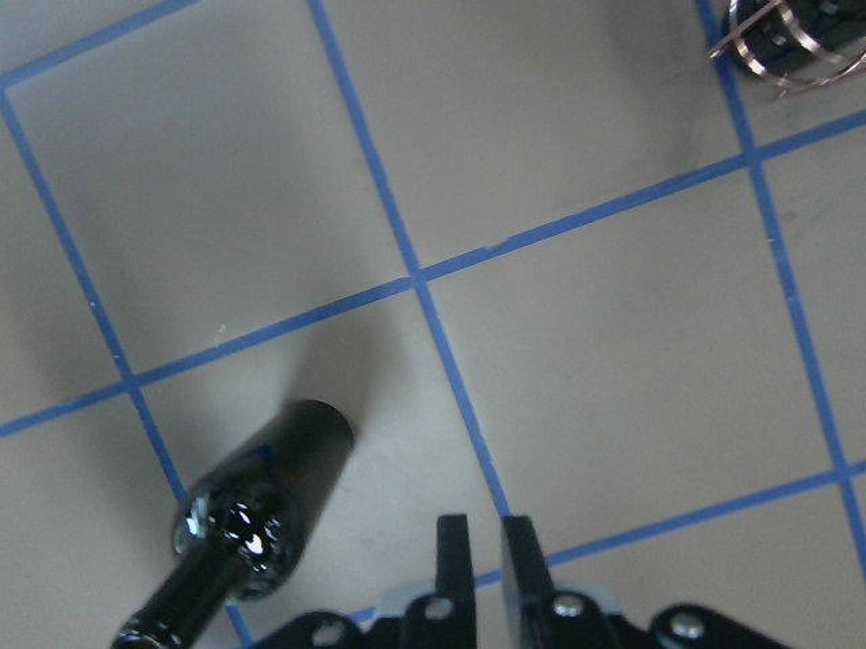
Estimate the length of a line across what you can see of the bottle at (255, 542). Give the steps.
True size ~ 7.0 cm
Opposite edges: (178, 506), (297, 563)
Size in pixels = sqrt((297 - 178)**2 + (563 - 506)**2) = 132 px
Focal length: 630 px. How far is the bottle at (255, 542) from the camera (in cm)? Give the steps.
Distance = focal length * true size / size in pixels = 630 * 7.0 / 132 = 33.4 cm
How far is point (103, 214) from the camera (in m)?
0.464
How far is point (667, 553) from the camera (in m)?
0.477
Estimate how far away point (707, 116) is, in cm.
42.2
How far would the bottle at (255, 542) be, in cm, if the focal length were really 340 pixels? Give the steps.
Distance = focal length * true size / size in pixels = 340 * 7.0 / 132 = 18.0 cm
